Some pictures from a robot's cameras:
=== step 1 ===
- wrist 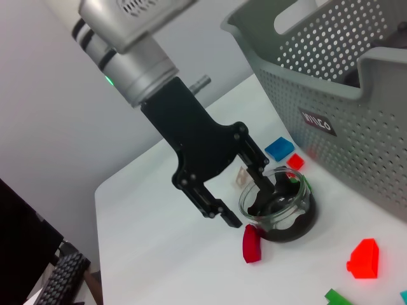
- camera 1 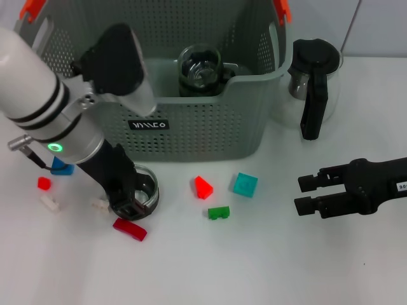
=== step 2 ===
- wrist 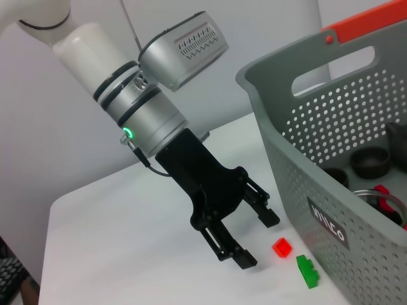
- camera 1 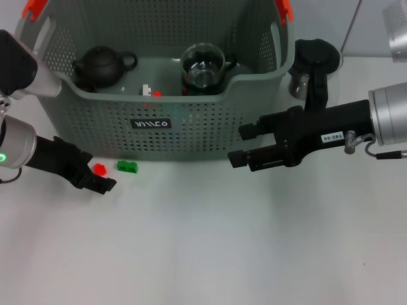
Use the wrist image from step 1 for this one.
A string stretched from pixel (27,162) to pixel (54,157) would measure 0.052 metres.
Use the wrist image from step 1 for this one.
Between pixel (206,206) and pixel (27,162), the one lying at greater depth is pixel (27,162).
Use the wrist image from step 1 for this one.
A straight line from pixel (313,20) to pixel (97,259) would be 0.722 metres long.
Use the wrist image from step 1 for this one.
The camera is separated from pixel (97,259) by 0.929 metres.
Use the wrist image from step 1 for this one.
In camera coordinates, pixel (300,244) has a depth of 0.400 metres.
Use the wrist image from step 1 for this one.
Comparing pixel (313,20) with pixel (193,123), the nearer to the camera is pixel (193,123).
